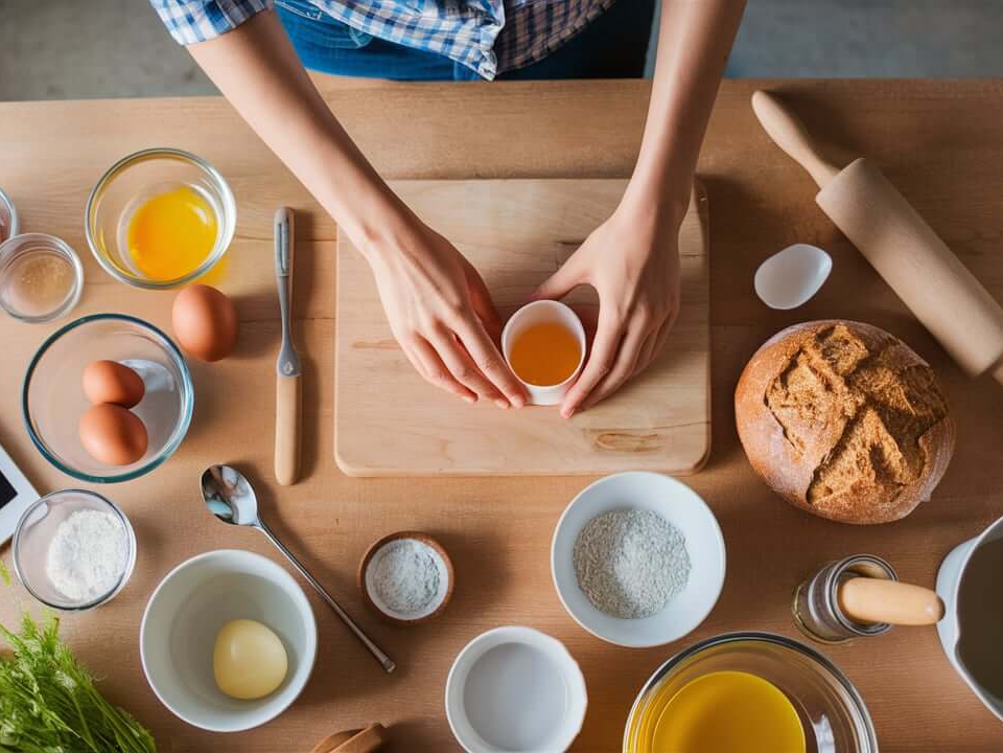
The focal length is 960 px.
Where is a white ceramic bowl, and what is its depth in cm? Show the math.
Location: (200, 624)
Endpoints: (171, 711), (273, 562)
Span in pixels = sqrt((273 - 171)^2 + (711 - 562)^2) = 181 px
Physical span ≈ 15.3 cm
Depth = focal length * physical span / span in pixels = 960 * 15.3 / 181 = 81.1 cm
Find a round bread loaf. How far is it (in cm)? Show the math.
Location: (844, 423)
Endpoints: (748, 363), (940, 479)
Span in pixels = sqrt((940 - 748)^2 + (479 - 363)^2) = 224 px
Physical span ≈ 18.1 cm
Depth = focal length * physical span / span in pixels = 960 * 18.1 / 224 = 77.6 cm
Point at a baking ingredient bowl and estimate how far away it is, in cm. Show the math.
Location: (769, 665)
Endpoints: (644, 686), (860, 700)
Span in pixels = sqrt((860 - 644)^2 + (700 - 686)^2) = 216 px
Physical span ≈ 17.4 cm
Depth = focal length * physical span / span in pixels = 960 * 17.4 / 216 = 77.3 cm
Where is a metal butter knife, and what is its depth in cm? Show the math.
Location: (286, 362)
Endpoints: (281, 206), (289, 482)
Span in pixels = sqrt((289 - 281)^2 + (482 - 206)^2) = 276 px
Physical span ≈ 24.8 cm
Depth = focal length * physical span / span in pixels = 960 * 24.8 / 276 = 86.3 cm
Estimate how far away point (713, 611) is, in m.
0.835
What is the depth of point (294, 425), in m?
0.862
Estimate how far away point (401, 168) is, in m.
0.906
